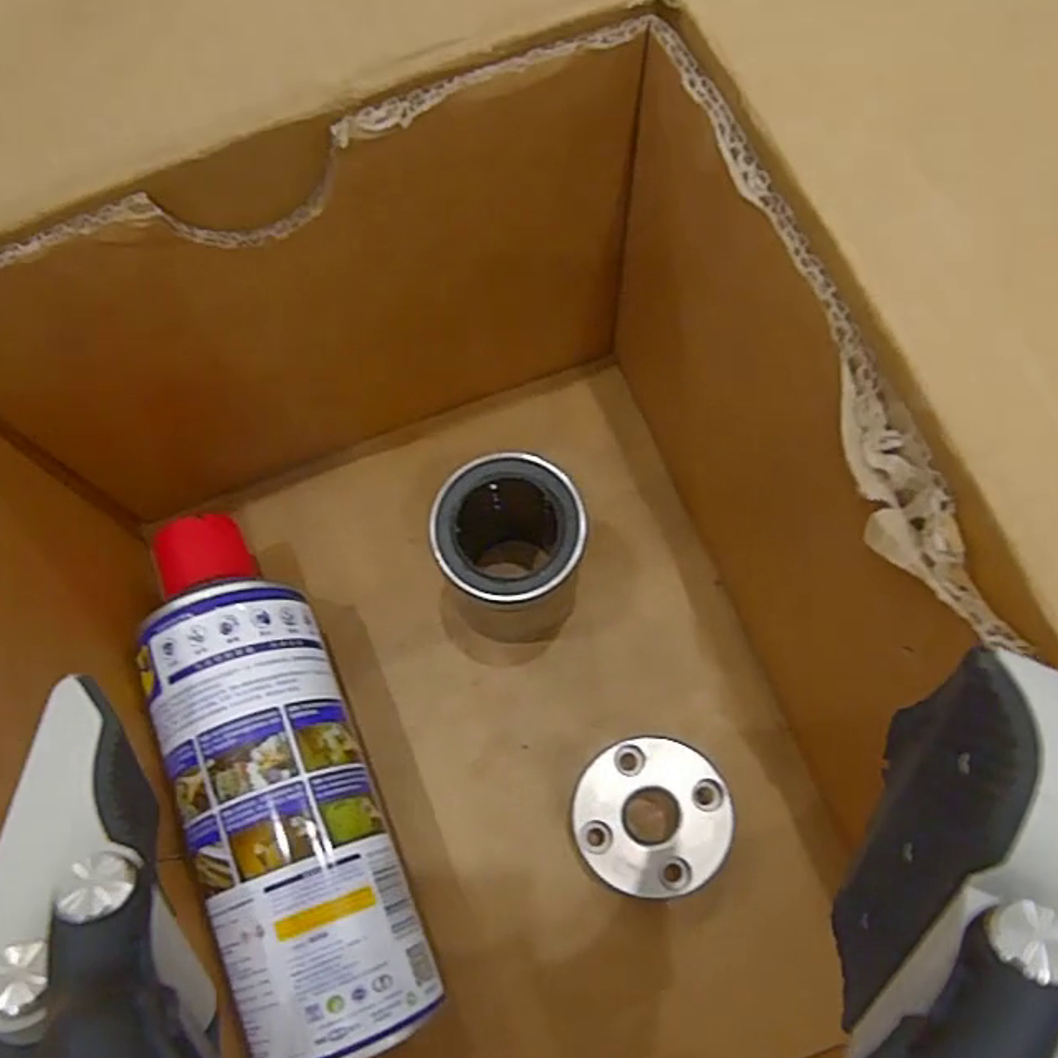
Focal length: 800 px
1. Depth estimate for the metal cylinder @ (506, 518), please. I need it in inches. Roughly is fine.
Close to 11 in.
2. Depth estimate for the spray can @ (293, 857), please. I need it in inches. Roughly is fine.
Close to 10 in.
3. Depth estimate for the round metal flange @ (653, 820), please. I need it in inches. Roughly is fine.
Close to 12 in.
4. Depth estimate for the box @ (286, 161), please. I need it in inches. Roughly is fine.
Close to 8 in.
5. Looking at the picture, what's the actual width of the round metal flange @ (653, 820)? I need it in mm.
It measures about 58 mm.
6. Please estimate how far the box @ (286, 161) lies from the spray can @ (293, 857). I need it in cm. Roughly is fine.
Best guess: 20 cm.
